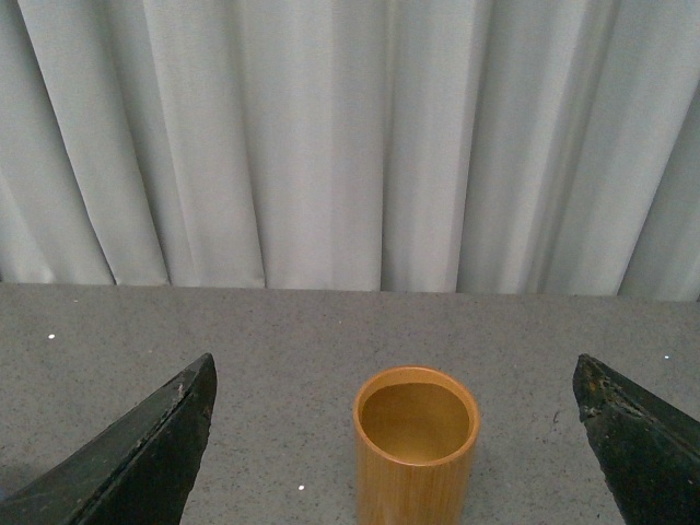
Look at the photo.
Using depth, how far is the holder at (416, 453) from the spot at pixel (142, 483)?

30.3 cm

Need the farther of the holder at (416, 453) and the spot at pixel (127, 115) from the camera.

the spot at pixel (127, 115)

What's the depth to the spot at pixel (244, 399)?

45.7 cm

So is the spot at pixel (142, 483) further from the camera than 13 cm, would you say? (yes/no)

no

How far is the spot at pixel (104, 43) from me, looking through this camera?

49.0 cm

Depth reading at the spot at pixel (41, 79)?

50.1 cm

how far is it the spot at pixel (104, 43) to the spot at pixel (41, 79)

8.8 cm

